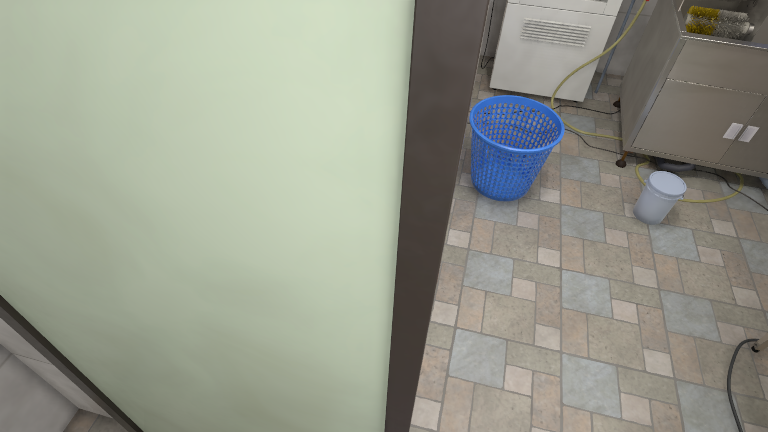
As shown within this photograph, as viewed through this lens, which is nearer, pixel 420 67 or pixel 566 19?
pixel 420 67

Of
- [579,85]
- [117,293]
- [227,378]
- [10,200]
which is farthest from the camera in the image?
[579,85]

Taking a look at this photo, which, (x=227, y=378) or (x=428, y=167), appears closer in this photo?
(x=428, y=167)

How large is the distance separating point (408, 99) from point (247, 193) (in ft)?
0.818

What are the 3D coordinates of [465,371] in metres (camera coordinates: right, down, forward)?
(0.331, 0.632, 1.894)

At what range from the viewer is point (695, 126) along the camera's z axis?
2.482 metres

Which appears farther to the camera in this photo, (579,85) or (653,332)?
(579,85)

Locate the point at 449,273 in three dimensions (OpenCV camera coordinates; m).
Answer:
(0.312, 0.274, 2.223)

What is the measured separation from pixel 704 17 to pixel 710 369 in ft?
5.839

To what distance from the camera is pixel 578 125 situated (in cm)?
305.4

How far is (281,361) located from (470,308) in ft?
4.476

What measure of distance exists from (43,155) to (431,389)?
1.591m

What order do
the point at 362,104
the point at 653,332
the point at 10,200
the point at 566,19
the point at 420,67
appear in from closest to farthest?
the point at 420,67 → the point at 362,104 → the point at 10,200 → the point at 653,332 → the point at 566,19

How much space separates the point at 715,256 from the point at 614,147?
34.65 inches

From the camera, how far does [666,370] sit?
1917mm

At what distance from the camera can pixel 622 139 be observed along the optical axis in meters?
2.939

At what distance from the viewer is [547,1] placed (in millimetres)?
2788

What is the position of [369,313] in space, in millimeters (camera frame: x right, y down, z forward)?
(-21, 139, 663)

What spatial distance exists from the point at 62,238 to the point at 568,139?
2825 mm

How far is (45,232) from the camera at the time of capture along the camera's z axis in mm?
734

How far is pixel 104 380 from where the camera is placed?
1273 mm

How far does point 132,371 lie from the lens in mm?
1149

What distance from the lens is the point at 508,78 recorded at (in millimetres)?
3197
